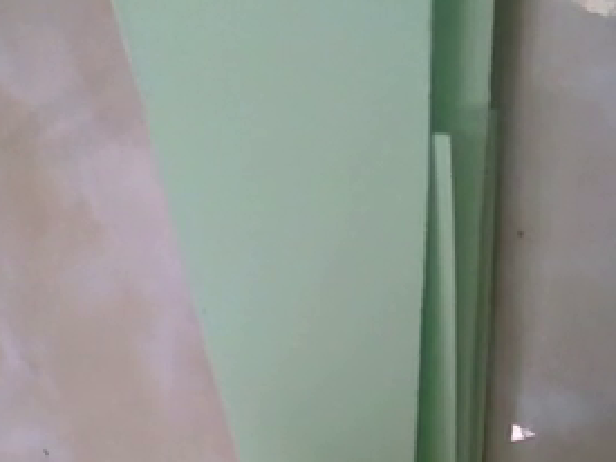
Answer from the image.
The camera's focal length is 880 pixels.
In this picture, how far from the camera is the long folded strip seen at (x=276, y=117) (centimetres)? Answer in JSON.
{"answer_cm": 8.0}

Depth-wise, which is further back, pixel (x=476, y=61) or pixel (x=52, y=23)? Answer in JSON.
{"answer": "pixel (x=52, y=23)"}

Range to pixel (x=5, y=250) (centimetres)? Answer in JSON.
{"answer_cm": 11.6}

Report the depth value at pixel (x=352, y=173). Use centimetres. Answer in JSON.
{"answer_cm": 7.6}

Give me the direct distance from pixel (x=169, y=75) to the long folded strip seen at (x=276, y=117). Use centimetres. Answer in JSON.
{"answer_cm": 1.5}

